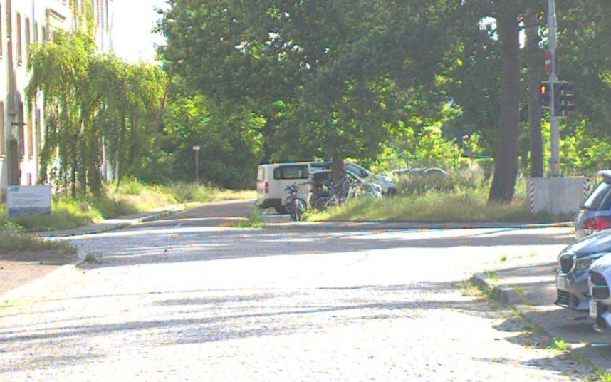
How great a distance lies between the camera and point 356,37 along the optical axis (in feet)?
259

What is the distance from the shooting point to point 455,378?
17.4 m

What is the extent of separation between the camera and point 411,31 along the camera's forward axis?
6698 cm

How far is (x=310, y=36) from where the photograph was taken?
258 ft

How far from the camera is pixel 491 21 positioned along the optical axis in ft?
211

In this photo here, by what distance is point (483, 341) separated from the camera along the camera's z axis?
21.2m

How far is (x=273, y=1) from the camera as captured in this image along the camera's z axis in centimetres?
7914

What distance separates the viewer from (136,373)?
699 inches

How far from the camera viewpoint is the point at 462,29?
6492 centimetres
